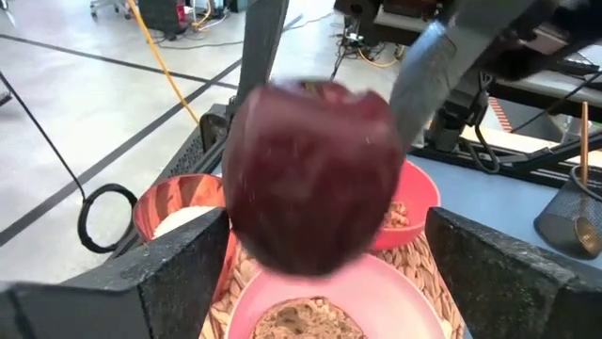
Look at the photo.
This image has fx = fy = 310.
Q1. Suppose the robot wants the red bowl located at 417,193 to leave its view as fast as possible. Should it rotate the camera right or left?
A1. Left

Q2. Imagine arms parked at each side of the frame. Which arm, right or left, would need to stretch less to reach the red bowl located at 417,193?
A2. Right

